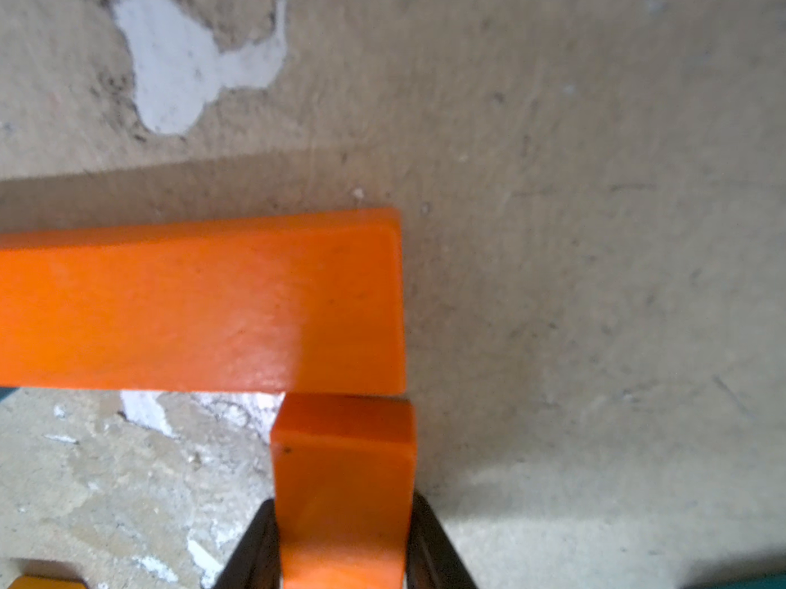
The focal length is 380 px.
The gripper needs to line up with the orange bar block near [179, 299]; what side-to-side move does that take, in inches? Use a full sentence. To be in line with the orange bar block near [179, 299], the fingertips should slide 1.1 in to the left.
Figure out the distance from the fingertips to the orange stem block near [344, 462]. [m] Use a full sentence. Distance from the claw tips to the orange stem block near [344, 462] is estimated at 0.030 m.
